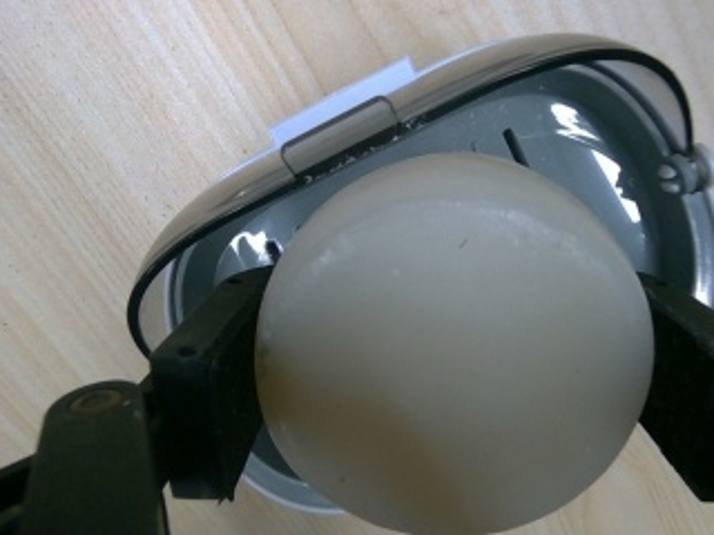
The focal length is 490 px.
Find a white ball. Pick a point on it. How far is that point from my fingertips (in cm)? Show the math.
Where the fingertips would meet: pixel (436, 295), depth ≈ 11.2 cm
White ball: pixel (454, 362), depth ≈ 7.3 cm
Forward = object depth − fingertip depth = 7.3 − 11.2 = -3.9 cm
Right of the fingertips ≈ 0.0 cm
Down from the fingertips ≈ 0.8 cm
Straight-line distance = √(forward² + right² + down²) = √((-3.9)² + 0.0² + 0.8²) = 4.0 cm
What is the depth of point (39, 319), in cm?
15.9
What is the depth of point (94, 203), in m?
0.15
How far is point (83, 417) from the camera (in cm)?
6.1
